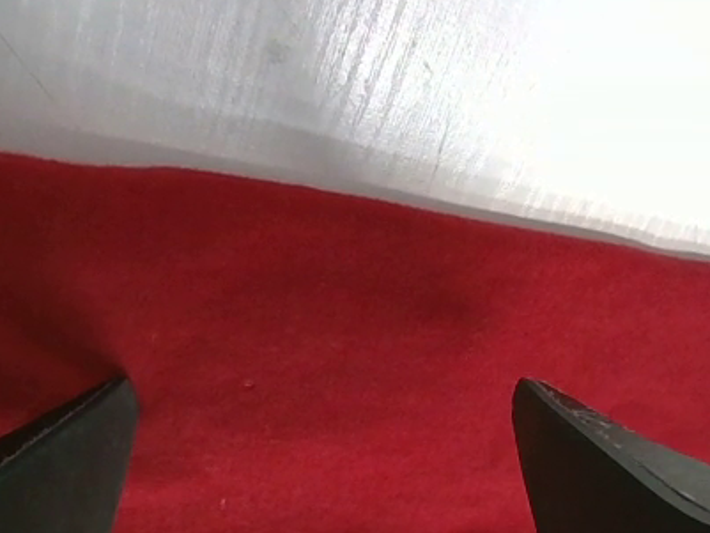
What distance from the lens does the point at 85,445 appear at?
0.117 metres

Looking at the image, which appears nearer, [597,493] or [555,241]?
[597,493]

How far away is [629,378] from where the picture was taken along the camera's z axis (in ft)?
0.631

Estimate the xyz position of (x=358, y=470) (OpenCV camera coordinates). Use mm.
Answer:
(1, 52, 176)

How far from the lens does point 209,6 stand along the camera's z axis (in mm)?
115

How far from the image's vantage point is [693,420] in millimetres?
211

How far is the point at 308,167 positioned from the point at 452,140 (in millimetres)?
30

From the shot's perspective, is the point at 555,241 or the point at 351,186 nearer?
the point at 351,186

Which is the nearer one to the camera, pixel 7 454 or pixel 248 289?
pixel 7 454

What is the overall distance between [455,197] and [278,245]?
3.9cm

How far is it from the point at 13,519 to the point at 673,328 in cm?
16.5

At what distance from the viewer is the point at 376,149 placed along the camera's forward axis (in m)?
0.137

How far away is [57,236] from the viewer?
0.403 feet

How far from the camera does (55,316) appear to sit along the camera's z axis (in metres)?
0.130

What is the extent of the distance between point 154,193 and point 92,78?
22 mm

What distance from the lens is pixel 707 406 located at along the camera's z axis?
0.687 ft

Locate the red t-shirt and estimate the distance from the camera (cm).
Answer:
[342, 356], 15.7 cm

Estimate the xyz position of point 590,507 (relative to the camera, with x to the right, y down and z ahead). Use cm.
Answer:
(3.6, 3.7, 10.6)
